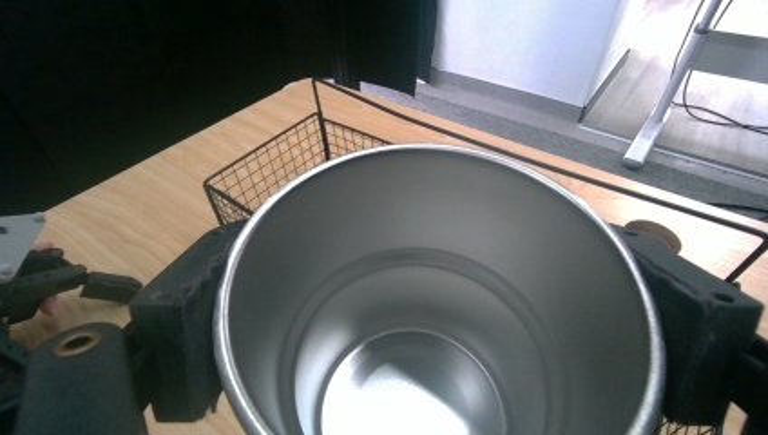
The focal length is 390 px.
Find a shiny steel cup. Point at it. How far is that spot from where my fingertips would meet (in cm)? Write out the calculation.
Where the fingertips would meet: at (414, 247), depth ≈ 11.2 cm
Shiny steel cup: at (435, 305), depth ≈ 11.6 cm
Forward = object depth − fingertip depth = 11.6 − 11.2 = 0.4 cm
Right of the fingertips ≈ 0.7 cm
Down from the fingertips ≈ 1.7 cm
Straight-line distance = √(forward² + right² + down²) = √(0.4² + 0.7² + 1.7²) = 1.9 cm
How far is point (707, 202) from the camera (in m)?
1.384
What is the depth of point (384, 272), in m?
0.111
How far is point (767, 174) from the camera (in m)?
1.437
